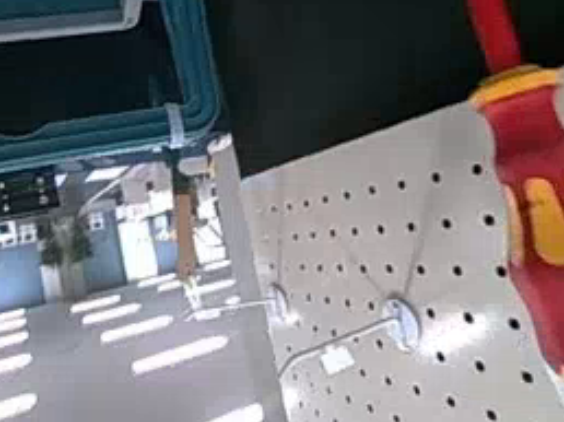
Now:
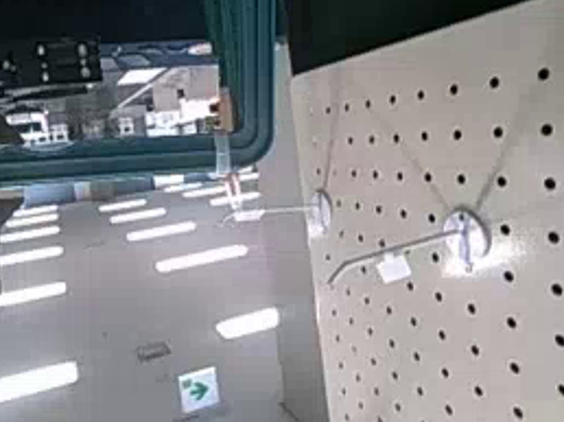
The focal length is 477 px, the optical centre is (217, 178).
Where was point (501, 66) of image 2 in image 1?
[404, 170]
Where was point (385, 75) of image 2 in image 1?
[317, 178]
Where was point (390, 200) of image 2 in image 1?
[335, 290]
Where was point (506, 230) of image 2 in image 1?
[431, 314]
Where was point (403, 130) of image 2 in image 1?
[337, 226]
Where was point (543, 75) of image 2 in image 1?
[436, 178]
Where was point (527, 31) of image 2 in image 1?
[418, 143]
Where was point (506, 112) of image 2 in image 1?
[414, 209]
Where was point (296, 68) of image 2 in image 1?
[243, 173]
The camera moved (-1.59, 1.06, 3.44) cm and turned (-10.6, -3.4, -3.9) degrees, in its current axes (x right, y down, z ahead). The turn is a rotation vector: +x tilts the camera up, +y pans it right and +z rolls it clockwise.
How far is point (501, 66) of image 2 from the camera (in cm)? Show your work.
In image 1: (404, 170)
Lens distortion: small
With the camera's turn undone = (404, 170) rotated by (10.6, 3.4, 3.9) degrees = (445, 94)
Disparity in x = 445 − 501 = -56 px
Pixels from centre = 445 − 217 = 228 px
Depth = (focal length × move right − pixels from centre × move ahead) / disparity = (477 × (-1.59) − 228 × 3.44) / (-56) = (-758.43 − 784.32) / (-56) = -1542.75 / (-56) = 27.5 cm
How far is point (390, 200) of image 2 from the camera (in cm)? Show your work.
In image 1: (335, 290)
Lens distortion: small
With the camera's turn undone = (335, 290) rotated by (10.6, 3.4, 3.9) degrees = (357, 209)
Disparity in x = 357 − 390 = -33 px
Pixels from centre = 357 − 217 = 140 px
Depth = (focal length × move right − pixels from centre × move ahead) / disparity = (477 × (-1.59) − 140 × 3.44) / (-33) = (-758.43 − 481.6) / (-33) = -1240.03 / (-33) = 37.6 cm
